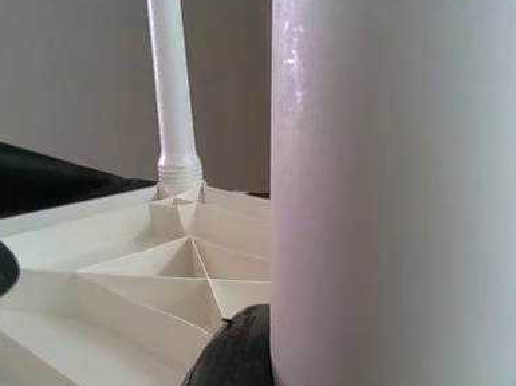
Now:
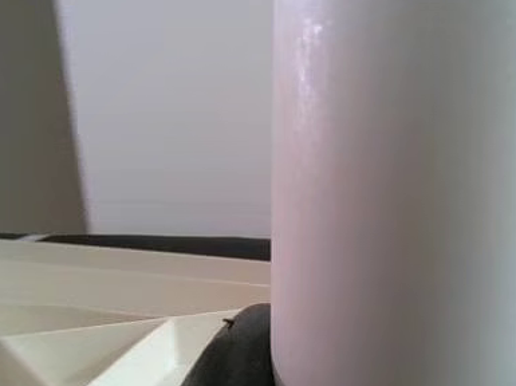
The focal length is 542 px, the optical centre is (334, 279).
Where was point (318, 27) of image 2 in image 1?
moved
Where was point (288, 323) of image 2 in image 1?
on the gripper
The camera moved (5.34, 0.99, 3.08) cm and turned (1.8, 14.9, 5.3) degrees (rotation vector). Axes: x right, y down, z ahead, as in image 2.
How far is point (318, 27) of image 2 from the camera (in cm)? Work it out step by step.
Match in image 1: it moved, so can't triangulate
Estimated depth ≈ 5.8 cm
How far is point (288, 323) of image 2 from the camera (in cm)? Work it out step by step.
Match in image 1: it moves with the camera, so can't triangulate
Estimated depth ≈ 6.6 cm
